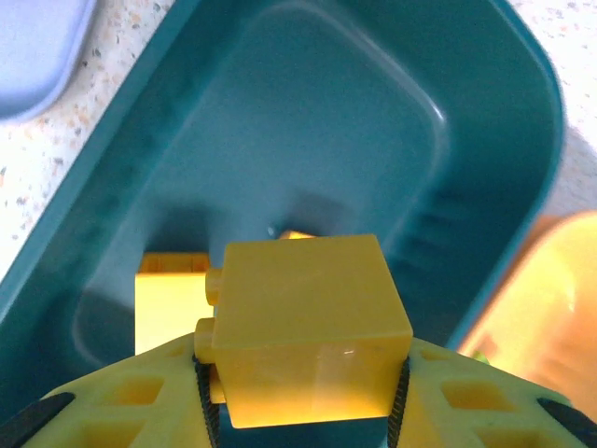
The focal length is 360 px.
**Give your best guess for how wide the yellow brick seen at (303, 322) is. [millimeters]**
42 millimeters.

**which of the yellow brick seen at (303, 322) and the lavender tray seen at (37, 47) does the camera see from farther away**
The lavender tray.

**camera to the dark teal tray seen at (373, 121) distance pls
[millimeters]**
195 millimeters.

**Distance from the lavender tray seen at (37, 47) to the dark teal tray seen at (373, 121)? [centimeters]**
15.5 centimeters.

